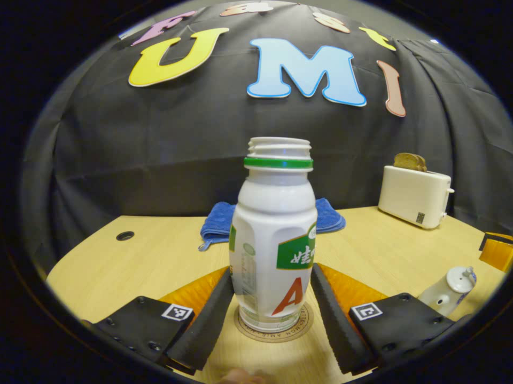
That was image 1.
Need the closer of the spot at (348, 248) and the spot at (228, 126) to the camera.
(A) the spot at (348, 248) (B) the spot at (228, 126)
A
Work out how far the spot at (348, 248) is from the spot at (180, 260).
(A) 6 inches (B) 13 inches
B
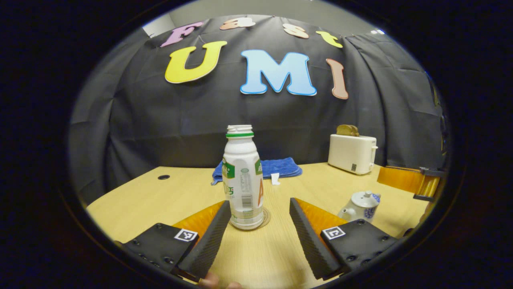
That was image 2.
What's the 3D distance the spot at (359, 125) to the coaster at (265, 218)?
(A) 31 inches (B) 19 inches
A
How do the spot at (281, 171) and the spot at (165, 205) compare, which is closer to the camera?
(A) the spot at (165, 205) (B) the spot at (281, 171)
A
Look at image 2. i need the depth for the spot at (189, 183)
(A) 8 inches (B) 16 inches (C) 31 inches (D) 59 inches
B
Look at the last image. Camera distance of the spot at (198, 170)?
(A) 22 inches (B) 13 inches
A
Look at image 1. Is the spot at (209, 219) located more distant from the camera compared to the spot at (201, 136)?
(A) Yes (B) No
B
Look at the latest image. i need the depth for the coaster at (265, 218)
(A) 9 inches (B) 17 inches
A
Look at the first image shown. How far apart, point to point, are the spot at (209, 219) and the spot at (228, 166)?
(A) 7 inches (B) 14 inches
A
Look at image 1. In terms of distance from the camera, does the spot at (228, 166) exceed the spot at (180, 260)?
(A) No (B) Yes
B
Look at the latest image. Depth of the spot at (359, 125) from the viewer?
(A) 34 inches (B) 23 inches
B
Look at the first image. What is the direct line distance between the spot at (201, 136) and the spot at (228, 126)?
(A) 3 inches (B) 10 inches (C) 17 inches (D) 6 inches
A
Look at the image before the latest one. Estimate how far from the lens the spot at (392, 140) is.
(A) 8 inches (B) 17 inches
B
